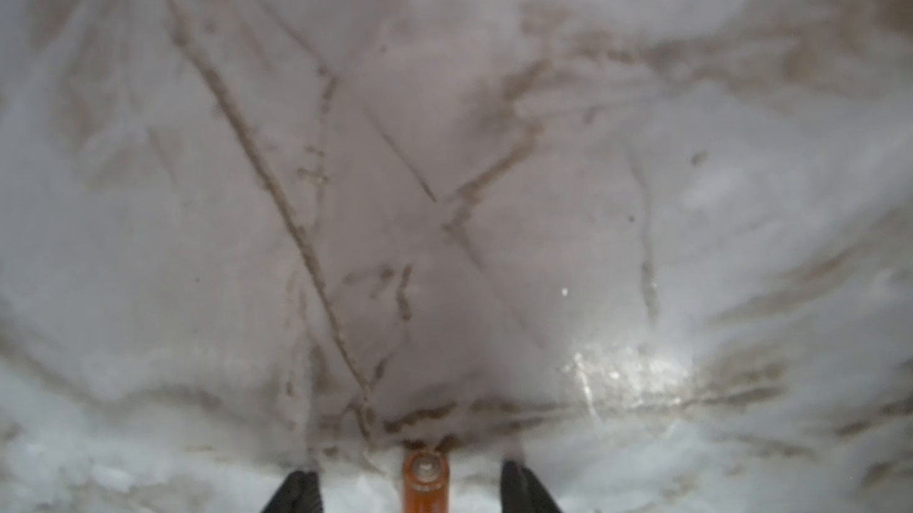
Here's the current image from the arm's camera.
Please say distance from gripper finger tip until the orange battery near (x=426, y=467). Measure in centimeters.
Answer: About 1.0 centimeters.
